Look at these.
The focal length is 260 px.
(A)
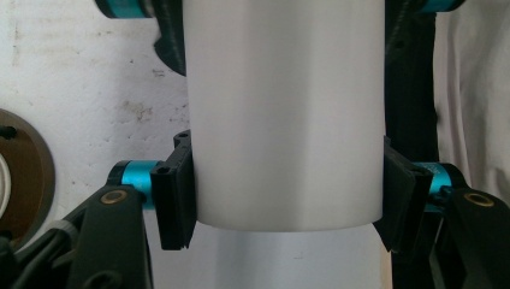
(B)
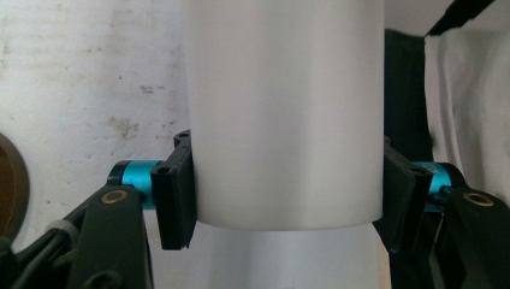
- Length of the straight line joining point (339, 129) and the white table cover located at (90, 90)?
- 180 mm.
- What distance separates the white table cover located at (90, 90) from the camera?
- 181 mm.
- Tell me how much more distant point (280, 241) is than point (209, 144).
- 100 mm.
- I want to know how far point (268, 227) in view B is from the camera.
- 69 mm.
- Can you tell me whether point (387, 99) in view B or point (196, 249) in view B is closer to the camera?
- Point (196, 249) in view B.
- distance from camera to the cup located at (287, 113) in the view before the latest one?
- 67 mm.
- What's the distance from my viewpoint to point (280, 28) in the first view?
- 65 mm.
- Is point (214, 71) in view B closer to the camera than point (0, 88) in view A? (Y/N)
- Y.
